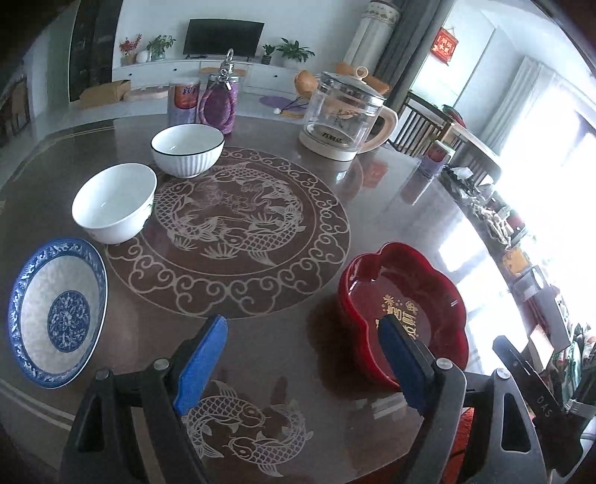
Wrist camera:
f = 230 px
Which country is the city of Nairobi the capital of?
Nairobi is the capital of Kenya.
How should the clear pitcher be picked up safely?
By its handle, keeping it upright
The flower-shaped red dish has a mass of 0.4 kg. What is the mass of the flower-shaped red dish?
0.4 kg
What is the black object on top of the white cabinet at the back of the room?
A television
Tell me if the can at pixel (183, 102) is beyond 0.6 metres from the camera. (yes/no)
No.
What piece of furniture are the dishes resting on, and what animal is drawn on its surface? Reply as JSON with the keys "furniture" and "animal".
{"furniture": "table", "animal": "fish"}
